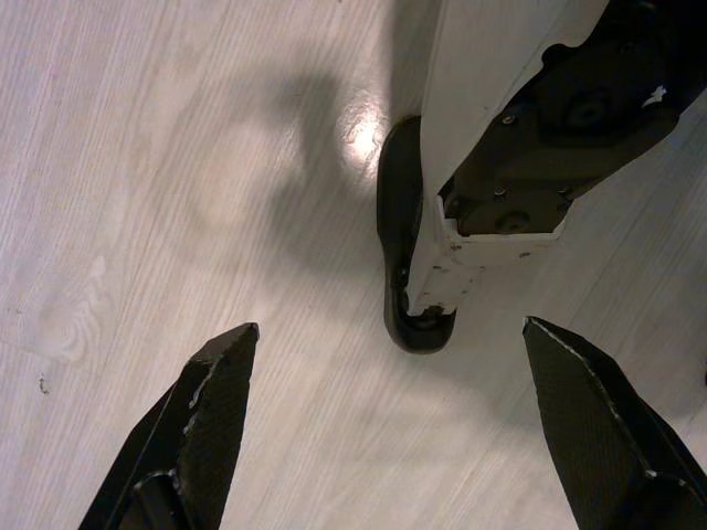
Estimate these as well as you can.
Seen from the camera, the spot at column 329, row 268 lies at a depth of 45.0 cm.
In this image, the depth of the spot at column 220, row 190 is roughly 42.8 cm.
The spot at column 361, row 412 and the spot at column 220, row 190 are 27.5 cm apart.
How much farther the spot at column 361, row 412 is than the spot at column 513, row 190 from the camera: 29.2 cm.
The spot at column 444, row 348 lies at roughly 46.8 cm from the camera.
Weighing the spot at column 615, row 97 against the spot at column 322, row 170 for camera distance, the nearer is the spot at column 615, row 97.
